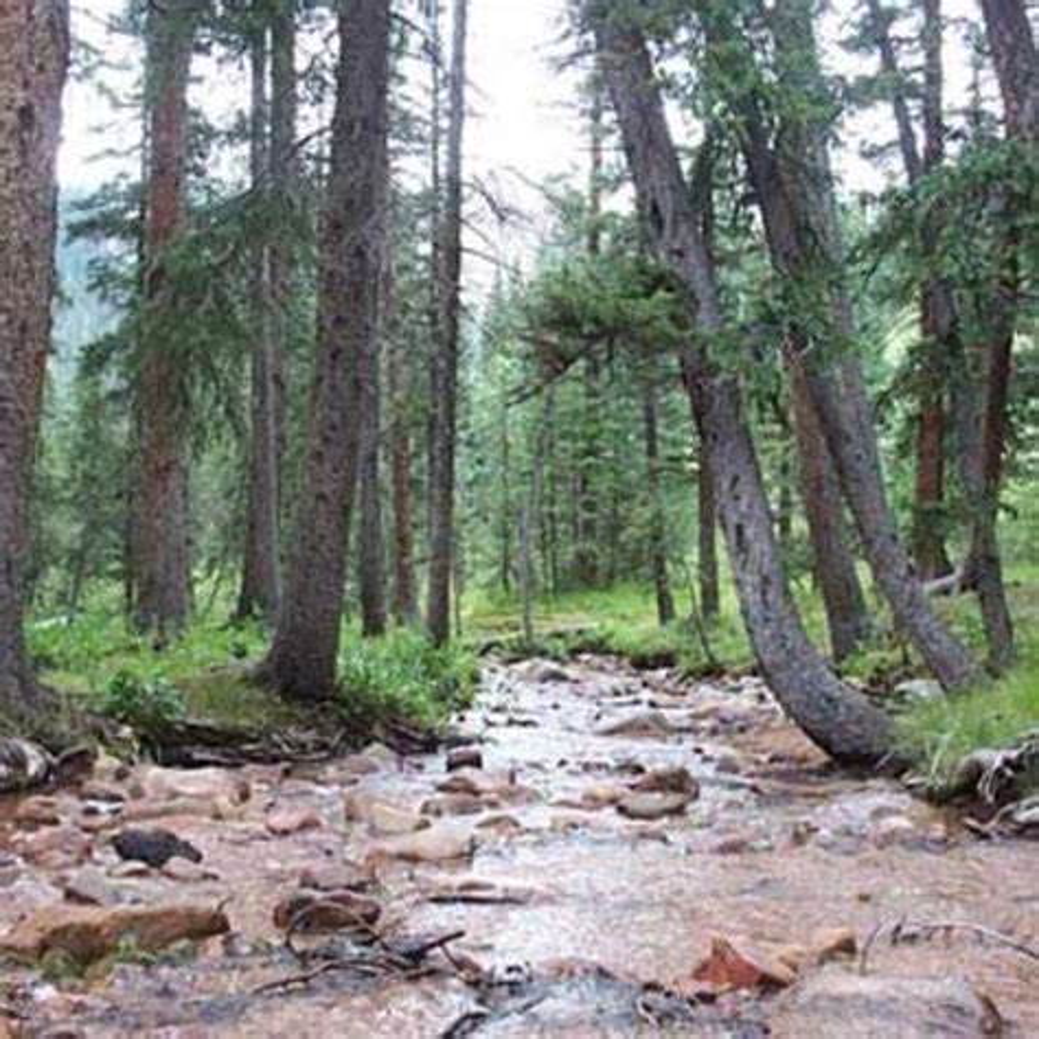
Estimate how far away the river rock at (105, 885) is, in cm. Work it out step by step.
Endpoints: (63, 889), (140, 898)
Actual span ≈ 24.1 cm
Span in pixels = sqrt((140 - 63)^2 + (898 - 889)^2) = 78 px
Focal length ≈ 1420 px
Depth = focal length * actual span / span in pixels = 1420 * 24.1 / 78 = 438.7 cm
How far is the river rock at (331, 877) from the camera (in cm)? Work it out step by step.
Endpoints: (298, 877), (373, 878)
Actual span ≈ 25.5 cm
Span in pixels = sqrt((373 - 298)^2 + (878 - 877)^2) = 75 px
Depth = focal length * actual span / span in pixels = 1420 * 25.5 / 75 = 482.8 cm
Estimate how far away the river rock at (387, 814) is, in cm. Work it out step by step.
Endpoints: (347, 796), (430, 825)
Actual span ≈ 39.1 cm
Span in pixels = sqrt((430 - 347)^2 + (825 - 796)^2) = 88 px
Depth = focal length * actual span / span in pixels = 1420 * 39.1 / 88 = 630.9 cm
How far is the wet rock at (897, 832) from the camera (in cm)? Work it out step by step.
Endpoints: (873, 830), (916, 830)
Actual span ≈ 17.8 cm
Span in pixels = 916 - 873 = 43 px
Depth = focal length * actual span / span in pixels = 1420 * 17.8 / 43 = 587.8 cm
